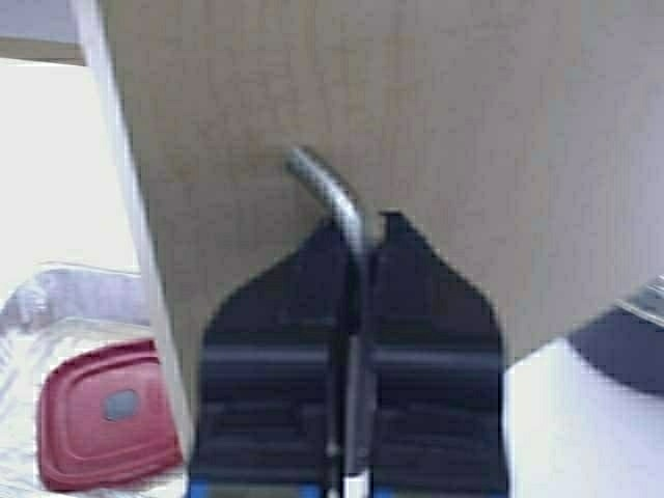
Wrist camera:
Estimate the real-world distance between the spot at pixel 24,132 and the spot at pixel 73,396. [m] About 0.547m
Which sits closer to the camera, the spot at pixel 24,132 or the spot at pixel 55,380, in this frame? The spot at pixel 55,380
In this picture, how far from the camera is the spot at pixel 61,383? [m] About 0.631m
